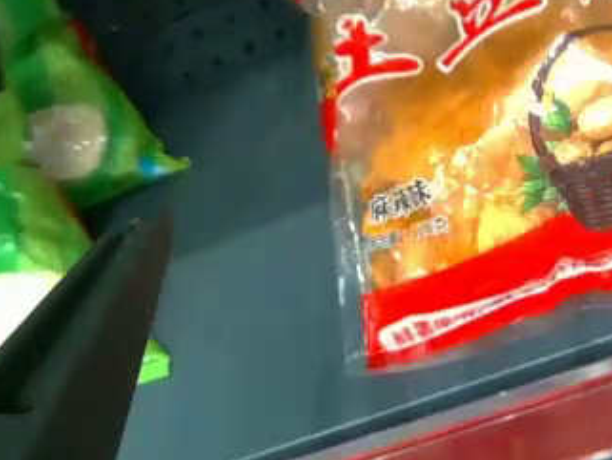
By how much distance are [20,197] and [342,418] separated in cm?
18.7

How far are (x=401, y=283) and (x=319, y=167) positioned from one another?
12.3 centimetres

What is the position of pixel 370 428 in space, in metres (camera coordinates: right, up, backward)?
(0.026, -0.080, -0.248)

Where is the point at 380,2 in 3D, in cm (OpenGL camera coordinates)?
(3.2, 9.6, -26.9)

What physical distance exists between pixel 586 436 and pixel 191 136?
12.06 inches

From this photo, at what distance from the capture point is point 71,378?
0.276ft

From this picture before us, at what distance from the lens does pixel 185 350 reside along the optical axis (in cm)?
31.8

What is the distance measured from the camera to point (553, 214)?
0.224 meters

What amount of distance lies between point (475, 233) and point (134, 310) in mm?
159

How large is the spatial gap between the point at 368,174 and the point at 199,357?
4.95 inches

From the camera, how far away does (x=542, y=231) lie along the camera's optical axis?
0.742ft

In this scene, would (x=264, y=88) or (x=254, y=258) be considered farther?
(x=264, y=88)

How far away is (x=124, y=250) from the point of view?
0.359ft

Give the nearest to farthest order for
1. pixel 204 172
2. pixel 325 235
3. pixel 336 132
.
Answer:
pixel 336 132 → pixel 325 235 → pixel 204 172

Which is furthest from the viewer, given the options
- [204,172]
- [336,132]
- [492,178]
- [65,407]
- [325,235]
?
[204,172]

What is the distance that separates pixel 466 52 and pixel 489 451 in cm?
15.6

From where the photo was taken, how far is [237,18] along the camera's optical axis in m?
0.428

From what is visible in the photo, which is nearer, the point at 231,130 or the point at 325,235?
the point at 325,235

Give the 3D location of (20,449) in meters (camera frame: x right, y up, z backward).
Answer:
(-0.032, -0.025, -0.074)

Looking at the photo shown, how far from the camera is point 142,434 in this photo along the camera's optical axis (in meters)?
0.298

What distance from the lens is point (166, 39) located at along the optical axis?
43.8cm

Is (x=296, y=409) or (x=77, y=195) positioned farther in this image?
(x=77, y=195)

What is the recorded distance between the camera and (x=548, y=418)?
0.226 metres
